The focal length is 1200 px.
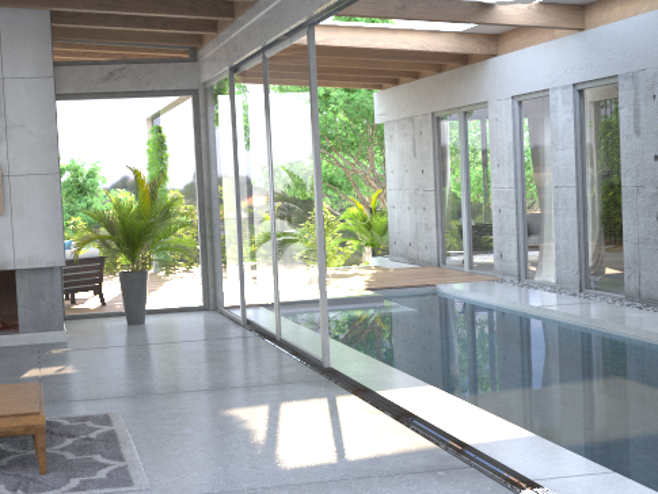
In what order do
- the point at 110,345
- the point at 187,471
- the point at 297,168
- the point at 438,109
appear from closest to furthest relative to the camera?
the point at 187,471
the point at 297,168
the point at 110,345
the point at 438,109

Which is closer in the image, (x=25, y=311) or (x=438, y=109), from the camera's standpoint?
(x=25, y=311)

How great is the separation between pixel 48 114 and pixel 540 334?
209 inches

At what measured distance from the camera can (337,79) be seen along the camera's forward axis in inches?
823

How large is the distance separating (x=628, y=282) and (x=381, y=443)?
7.16 m

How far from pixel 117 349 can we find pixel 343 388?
336 cm

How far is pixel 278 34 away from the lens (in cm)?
1002

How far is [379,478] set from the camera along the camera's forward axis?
6.07 m

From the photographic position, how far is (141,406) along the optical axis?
27.3 ft

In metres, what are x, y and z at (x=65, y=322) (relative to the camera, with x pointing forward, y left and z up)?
(13.95, 3.08, -0.88)

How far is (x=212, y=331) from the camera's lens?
12.4 metres

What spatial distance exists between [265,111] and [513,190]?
5814 mm

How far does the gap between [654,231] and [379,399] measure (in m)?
5.62

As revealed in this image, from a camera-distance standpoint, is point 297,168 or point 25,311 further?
point 25,311

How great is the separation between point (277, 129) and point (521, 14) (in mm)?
4406

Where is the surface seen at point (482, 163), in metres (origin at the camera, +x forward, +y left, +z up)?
(17.52, -2.20, 1.20)

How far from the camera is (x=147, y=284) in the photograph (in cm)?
1342

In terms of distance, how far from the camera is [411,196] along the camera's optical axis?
2051cm

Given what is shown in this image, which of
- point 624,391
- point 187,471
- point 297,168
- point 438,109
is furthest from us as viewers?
point 438,109

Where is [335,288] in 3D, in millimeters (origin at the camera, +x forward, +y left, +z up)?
(16443, -87, -566)

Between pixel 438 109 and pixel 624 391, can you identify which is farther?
pixel 438 109

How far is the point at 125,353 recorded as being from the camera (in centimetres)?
1106

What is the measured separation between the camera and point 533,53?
50.5ft
